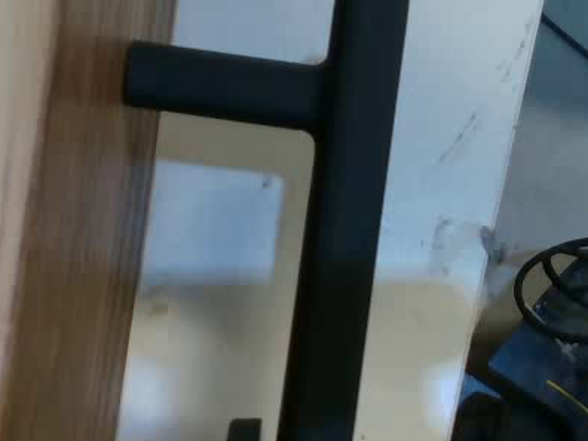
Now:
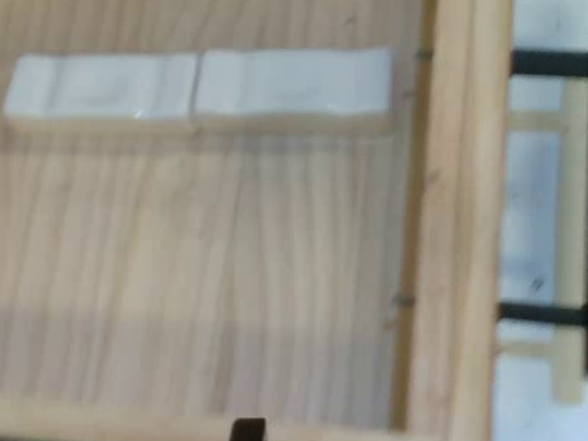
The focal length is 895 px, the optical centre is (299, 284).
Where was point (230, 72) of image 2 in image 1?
out of view
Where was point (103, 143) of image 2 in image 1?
out of view
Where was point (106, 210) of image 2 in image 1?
out of view
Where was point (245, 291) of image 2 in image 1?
out of view
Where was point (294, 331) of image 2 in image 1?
out of view
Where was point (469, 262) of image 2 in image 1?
out of view
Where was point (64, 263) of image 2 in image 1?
out of view
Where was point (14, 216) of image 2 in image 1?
out of view
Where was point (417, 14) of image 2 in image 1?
out of view
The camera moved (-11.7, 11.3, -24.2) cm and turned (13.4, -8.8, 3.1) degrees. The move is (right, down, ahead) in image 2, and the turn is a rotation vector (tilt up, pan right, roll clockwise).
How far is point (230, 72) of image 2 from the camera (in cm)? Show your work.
Same point in image 1: out of view, so can't triangulate
Estimated depth ≈ 49.1 cm
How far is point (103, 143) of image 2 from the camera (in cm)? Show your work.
Same point in image 1: out of view, so can't triangulate
Estimated depth ≈ 51.3 cm
